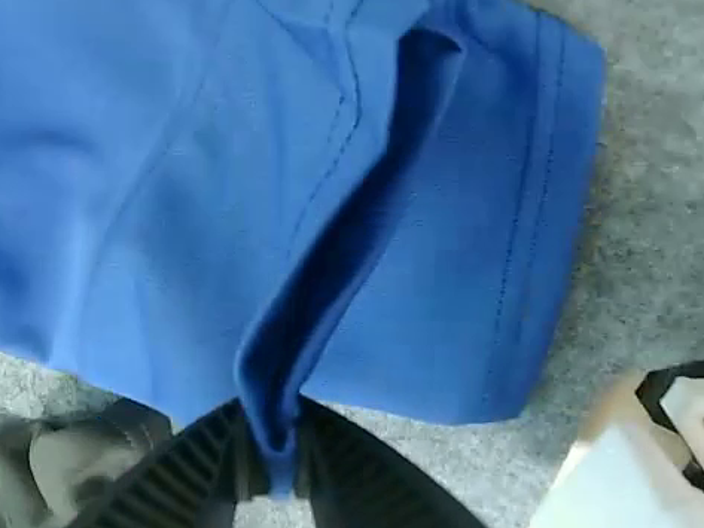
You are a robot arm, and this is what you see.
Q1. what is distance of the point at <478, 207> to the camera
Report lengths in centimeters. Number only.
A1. 17.4

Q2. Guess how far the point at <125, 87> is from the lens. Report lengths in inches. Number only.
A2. 7.1

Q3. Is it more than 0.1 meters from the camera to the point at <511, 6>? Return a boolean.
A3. true

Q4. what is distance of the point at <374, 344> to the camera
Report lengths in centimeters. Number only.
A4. 18.0

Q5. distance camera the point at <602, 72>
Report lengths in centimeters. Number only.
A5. 17.5

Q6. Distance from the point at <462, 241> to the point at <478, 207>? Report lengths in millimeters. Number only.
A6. 9

